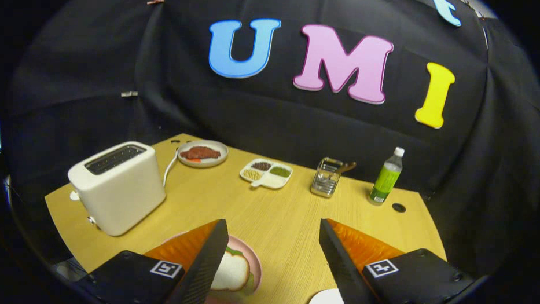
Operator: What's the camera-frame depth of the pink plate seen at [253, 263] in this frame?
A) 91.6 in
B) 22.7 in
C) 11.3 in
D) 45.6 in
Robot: C
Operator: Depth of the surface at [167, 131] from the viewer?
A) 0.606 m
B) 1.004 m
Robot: B
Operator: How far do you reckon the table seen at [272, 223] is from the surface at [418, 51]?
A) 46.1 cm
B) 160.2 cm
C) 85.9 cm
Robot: C
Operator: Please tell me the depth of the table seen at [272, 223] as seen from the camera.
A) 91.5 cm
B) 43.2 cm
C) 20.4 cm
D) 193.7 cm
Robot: B
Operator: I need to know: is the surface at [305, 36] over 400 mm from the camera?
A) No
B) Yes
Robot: B
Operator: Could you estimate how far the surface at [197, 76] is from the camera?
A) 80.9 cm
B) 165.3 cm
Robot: A
